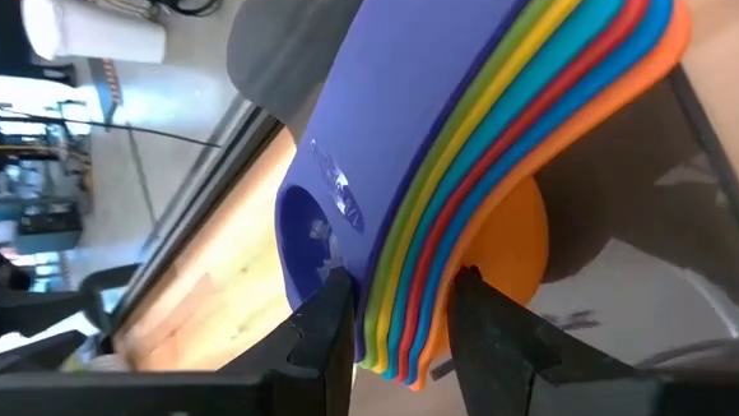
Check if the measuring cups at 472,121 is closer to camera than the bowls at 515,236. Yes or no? Yes.
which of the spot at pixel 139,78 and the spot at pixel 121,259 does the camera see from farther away The spot at pixel 121,259.
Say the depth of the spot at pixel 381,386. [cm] 24.6cm.
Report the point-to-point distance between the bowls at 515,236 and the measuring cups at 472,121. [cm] 6.1cm.
